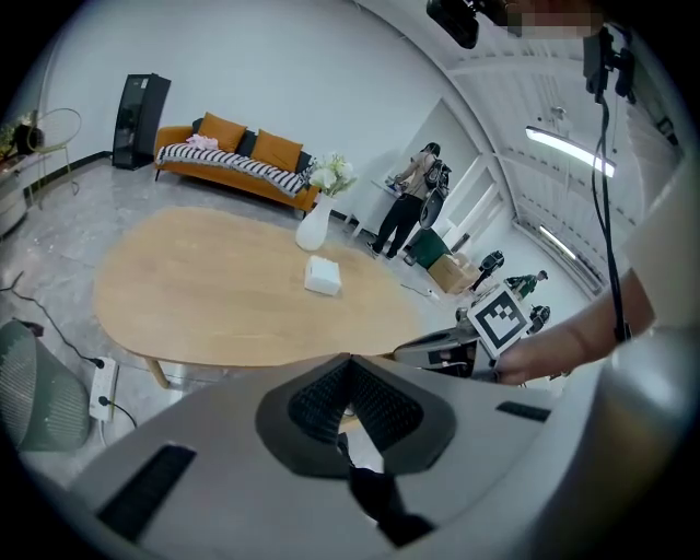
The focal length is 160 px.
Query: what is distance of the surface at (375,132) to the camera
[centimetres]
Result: 170.1 centimetres
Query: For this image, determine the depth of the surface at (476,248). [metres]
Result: 4.140 metres
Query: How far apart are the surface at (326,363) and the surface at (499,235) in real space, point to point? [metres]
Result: 6.176 metres
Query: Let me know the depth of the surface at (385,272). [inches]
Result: 30.3 inches
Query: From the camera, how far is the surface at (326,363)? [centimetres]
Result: 8.8 centimetres
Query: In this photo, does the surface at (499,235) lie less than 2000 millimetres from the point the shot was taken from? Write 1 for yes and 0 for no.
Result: 0
